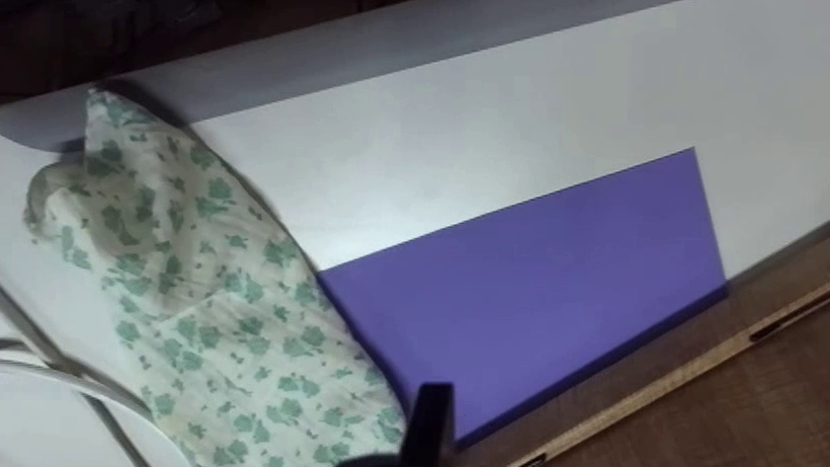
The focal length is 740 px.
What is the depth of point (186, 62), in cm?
43.5
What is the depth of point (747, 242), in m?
0.50
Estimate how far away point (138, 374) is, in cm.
49.9
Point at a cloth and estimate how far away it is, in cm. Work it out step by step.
Pixel: (264, 386)
Endpoints: (126, 348), (291, 239)
Apparent size = √((291 − 126)² + (348 − 239)²) = 198 px
Physical size ≈ 13.5 cm
Depth = focal length × physical size / apparent size = 740 × 13.5 / 198 = 50.5 cm
